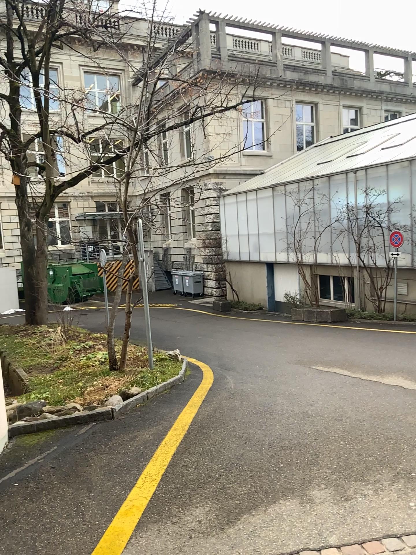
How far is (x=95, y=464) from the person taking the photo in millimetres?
3422

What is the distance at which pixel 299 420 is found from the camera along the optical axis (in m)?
4.23

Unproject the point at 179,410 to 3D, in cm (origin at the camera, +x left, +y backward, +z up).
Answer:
(27, -462, -139)

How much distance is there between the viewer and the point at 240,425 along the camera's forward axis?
4203 millimetres

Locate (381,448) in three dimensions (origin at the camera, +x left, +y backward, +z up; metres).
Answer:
(-1.33, -3.53, -1.36)

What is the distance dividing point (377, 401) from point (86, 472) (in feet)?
9.70

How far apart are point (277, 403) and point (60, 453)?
220 cm

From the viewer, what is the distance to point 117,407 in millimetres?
4688

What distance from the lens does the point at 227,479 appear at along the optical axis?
3.12m

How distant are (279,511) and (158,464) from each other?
102 cm

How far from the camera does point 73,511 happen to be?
9.12 feet

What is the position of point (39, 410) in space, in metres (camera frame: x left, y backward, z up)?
(1.65, -4.52, -1.36)

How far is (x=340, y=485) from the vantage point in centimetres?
296

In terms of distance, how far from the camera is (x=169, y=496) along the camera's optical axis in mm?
2906

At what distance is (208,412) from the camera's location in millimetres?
4648
